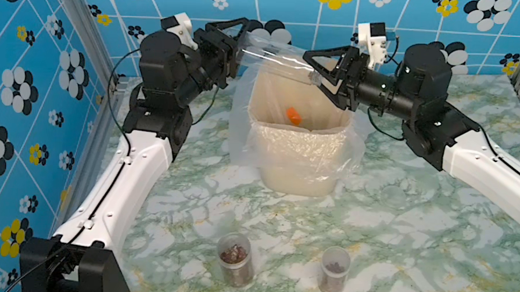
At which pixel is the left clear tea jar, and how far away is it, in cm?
(235, 248), 84.3 cm
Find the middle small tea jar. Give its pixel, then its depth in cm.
(334, 270), 77.0 cm
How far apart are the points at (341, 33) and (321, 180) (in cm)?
50.0
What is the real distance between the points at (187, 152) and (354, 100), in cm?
53.9
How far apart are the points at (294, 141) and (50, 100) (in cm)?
58.9
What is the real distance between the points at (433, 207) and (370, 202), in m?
0.142
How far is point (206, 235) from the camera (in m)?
0.938
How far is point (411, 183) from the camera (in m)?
1.017
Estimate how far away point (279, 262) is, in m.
0.899
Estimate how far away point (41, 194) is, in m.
0.942
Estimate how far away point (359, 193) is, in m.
1.005
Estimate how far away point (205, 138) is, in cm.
110.2
